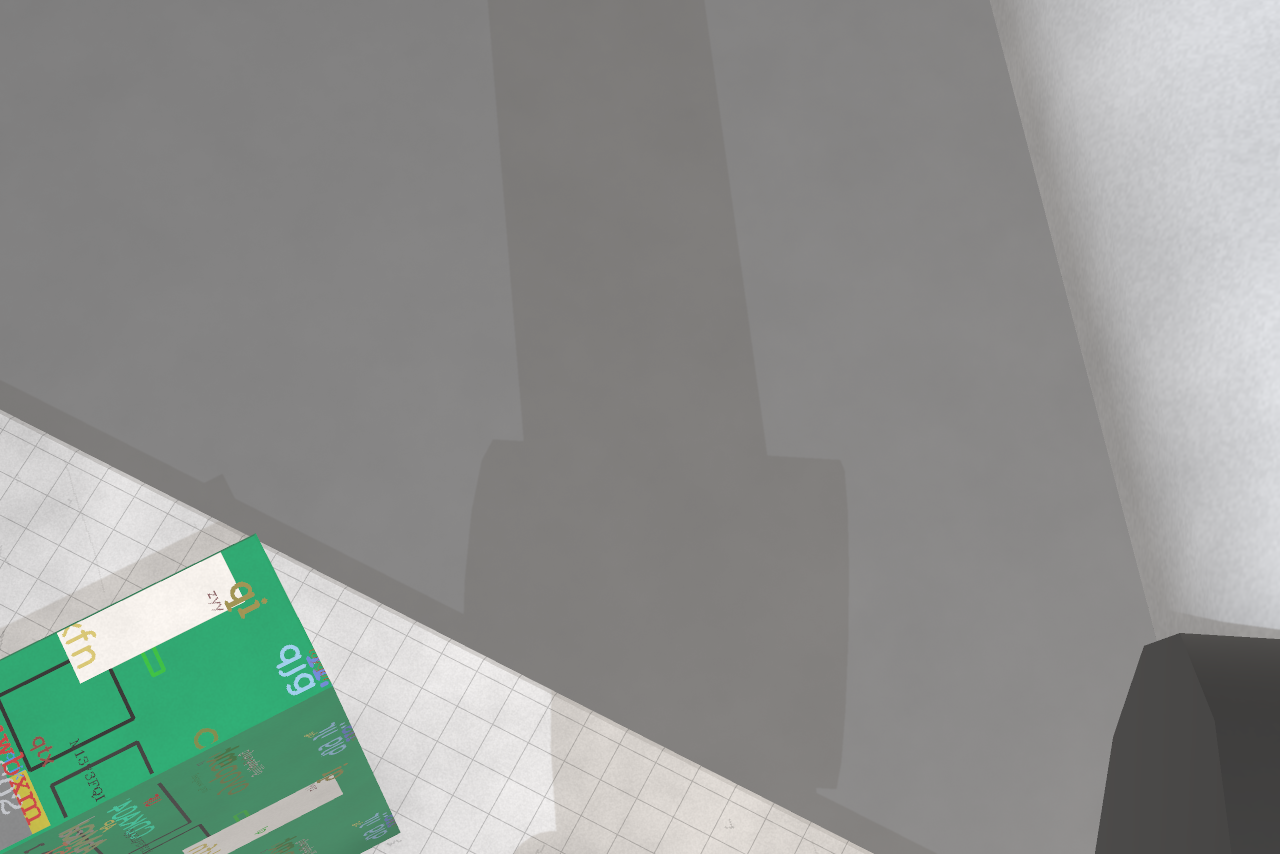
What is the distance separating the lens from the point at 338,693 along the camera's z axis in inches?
36.56

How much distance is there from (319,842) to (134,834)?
11.8 centimetres

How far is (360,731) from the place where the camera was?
923 mm

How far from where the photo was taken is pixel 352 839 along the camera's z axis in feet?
2.901

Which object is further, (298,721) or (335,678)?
(335,678)

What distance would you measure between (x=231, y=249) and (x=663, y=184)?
0.293m

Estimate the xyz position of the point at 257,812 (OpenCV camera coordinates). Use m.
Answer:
(-0.121, 0.122, 0.801)

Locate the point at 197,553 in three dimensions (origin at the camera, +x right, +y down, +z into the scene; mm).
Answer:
(-166, 48, 950)

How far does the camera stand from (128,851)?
770 millimetres

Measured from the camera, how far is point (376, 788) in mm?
844

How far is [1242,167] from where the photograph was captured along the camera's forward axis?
303 mm

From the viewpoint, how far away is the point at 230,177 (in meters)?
1.712

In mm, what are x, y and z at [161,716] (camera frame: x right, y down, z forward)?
(-138, 83, 727)

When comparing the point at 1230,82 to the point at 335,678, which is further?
the point at 335,678

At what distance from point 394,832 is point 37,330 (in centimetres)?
85.5

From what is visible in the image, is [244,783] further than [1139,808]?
Yes

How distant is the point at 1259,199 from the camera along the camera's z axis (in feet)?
0.982

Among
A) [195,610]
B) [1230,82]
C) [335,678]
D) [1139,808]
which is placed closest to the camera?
[1139,808]

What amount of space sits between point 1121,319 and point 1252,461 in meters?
0.034

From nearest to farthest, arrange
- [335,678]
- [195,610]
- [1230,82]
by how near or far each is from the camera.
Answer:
[1230,82] → [195,610] → [335,678]

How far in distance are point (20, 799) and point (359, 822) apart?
0.568 feet

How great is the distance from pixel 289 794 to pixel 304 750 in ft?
0.122

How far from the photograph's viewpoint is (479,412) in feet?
5.400
